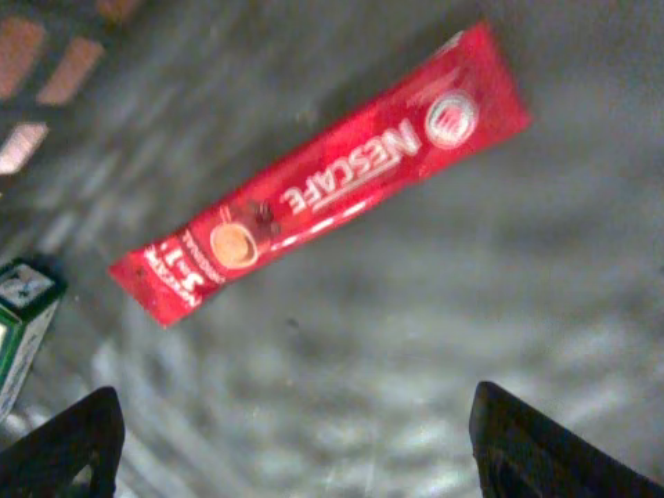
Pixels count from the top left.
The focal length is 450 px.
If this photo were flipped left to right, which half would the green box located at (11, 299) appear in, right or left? right
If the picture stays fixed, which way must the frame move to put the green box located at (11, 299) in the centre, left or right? left
